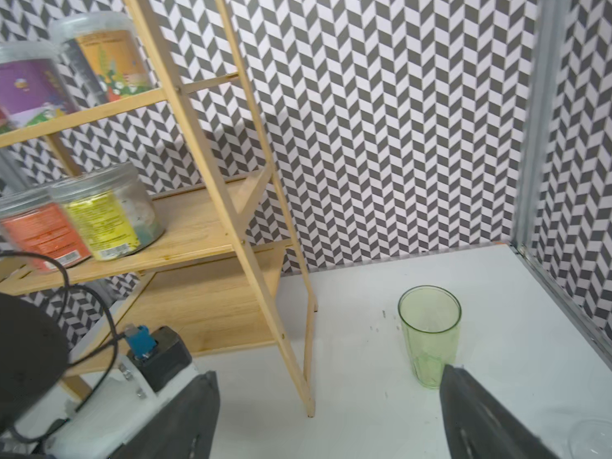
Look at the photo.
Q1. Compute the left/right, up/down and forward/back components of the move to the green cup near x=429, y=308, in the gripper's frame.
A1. Shift 173 mm right, 204 mm down and 260 mm forward.

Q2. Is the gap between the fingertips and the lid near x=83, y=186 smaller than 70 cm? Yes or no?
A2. yes

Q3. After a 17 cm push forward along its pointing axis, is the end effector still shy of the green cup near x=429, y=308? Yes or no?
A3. yes

